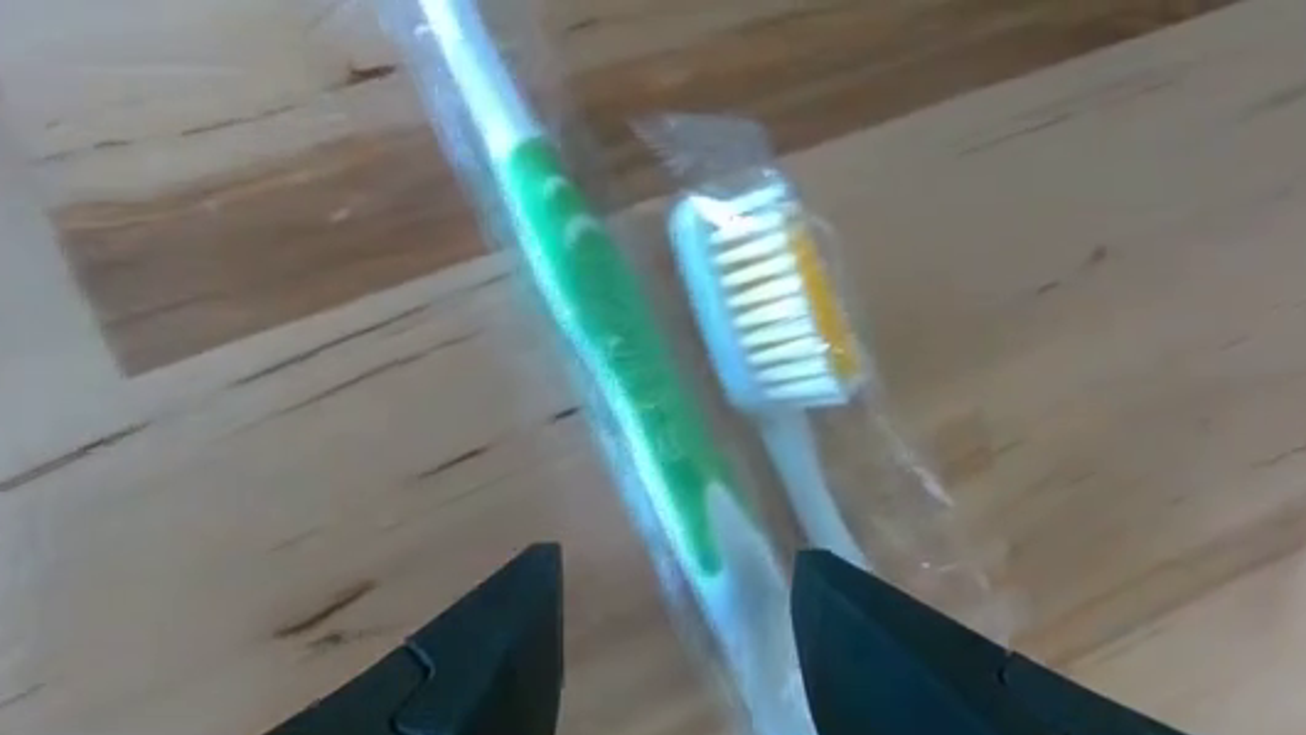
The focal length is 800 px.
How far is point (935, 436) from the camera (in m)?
0.127
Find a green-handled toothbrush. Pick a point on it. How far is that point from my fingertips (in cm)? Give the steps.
Where the fingertips would meet: at (674, 588), depth: about 11.0 cm
Green-handled toothbrush: at (586, 281), depth: about 10.5 cm
Ahead = object depth - fingertip depth = 10.5 - 11.0 = -0.5 cm
Right of the fingertips: about -1.2 cm
Down from the fingertips: about -4.1 cm
Total distance = sqrt(ahead^2 + right^2 + down^2) = sqrt((-0.5)^2 + (-1.2)^2 + (-4.1)^2) = 4.3 cm
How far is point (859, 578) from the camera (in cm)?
9.1
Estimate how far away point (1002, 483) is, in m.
0.132
